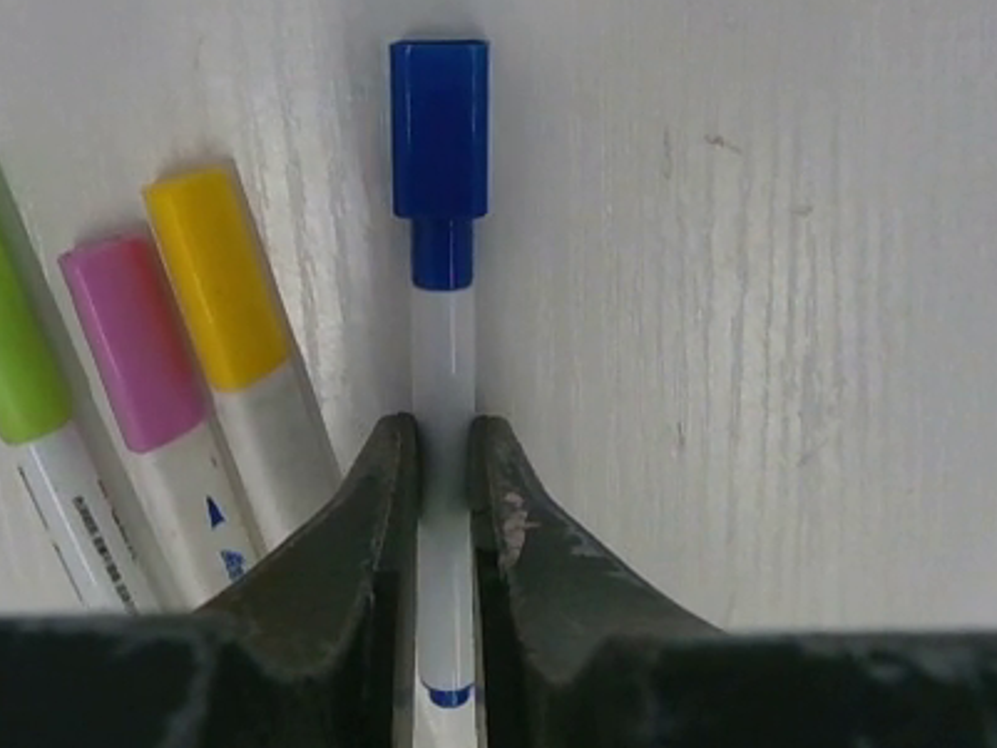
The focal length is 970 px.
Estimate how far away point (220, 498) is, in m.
0.149
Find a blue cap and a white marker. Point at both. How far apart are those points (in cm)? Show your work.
Blue cap: at (436, 75), depth: about 12.5 cm
White marker: at (155, 388), depth: about 14.1 cm
Difference across the image: about 5.9 cm
Depth difference = 14.1 - 12.5 = 1.6 cm
Straight-line distance = sqrt(difference across the image^2 + depth difference^2) = sqrt(5.9^2 + 1.6^2) = 6.1 cm
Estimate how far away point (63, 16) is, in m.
0.134
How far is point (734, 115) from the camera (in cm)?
13.5
